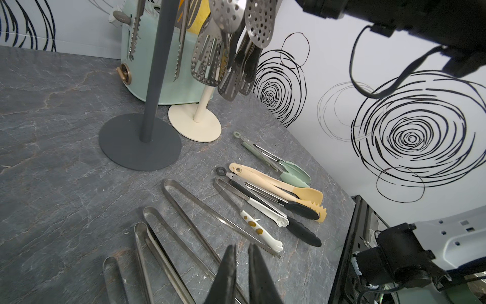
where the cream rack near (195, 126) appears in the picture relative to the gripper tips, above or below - Above.
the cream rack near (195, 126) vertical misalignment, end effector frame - Down by 4.8cm.
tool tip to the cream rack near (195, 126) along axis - 35.0cm.
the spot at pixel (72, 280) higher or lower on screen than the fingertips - Lower.
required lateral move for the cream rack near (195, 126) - Left.
